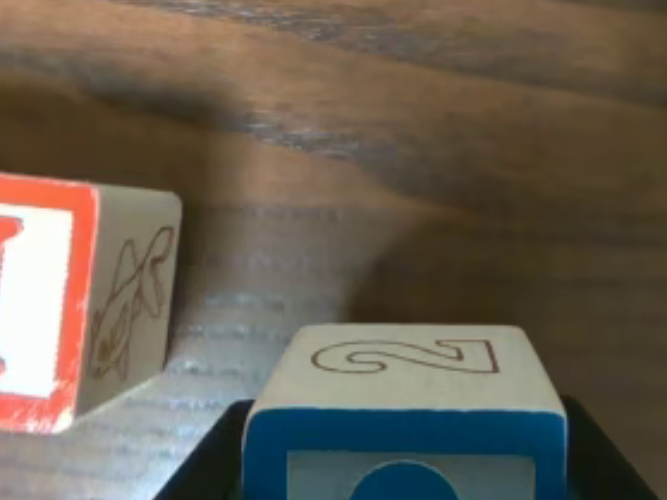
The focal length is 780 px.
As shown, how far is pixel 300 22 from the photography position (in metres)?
0.12

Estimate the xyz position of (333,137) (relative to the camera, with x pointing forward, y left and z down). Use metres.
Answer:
(0.121, 0.000, -0.018)

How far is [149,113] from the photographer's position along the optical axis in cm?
12.5

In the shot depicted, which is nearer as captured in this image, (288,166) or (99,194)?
(99,194)

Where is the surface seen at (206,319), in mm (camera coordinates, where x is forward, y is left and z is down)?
(124, 19, 11)

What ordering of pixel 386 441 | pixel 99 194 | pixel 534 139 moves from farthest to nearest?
pixel 534 139, pixel 99 194, pixel 386 441

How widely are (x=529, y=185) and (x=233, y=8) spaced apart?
0.179ft

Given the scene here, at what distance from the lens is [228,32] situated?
123mm

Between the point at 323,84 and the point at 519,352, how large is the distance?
53 millimetres

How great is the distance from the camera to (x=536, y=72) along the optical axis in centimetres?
11.6

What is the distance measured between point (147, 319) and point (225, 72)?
4.0cm

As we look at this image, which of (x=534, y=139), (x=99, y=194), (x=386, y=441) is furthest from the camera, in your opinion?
(x=534, y=139)

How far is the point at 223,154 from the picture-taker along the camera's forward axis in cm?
12.3

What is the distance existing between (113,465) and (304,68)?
0.07 metres

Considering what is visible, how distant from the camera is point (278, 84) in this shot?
12.2 cm

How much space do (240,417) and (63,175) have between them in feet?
0.19

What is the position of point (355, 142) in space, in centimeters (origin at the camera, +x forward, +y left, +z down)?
(12.0, -0.4, -1.7)

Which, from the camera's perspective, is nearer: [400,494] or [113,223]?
[400,494]

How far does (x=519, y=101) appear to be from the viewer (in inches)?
4.59

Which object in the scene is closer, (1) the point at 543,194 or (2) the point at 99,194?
(2) the point at 99,194

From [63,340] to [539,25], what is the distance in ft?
0.27

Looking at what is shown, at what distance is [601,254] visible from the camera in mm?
115

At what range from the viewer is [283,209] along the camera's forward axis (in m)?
0.12
